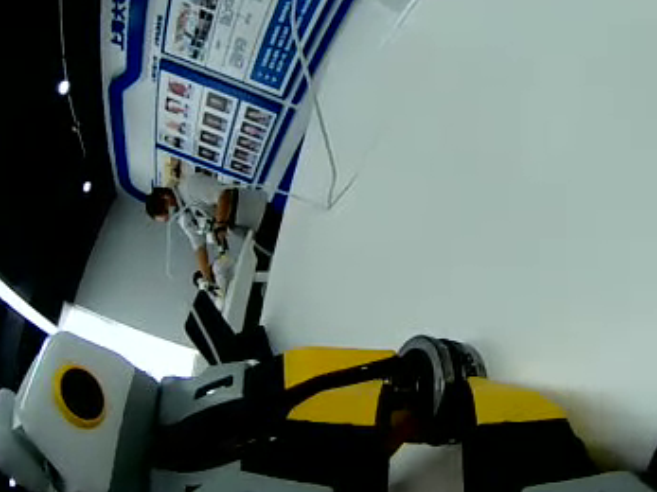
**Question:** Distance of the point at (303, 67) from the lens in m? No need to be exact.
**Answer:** 2.54

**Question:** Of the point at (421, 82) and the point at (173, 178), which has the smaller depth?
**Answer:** point at (421, 82)

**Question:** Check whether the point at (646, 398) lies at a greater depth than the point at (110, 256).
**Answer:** no

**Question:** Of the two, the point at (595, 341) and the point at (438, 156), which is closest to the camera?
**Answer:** point at (595, 341)

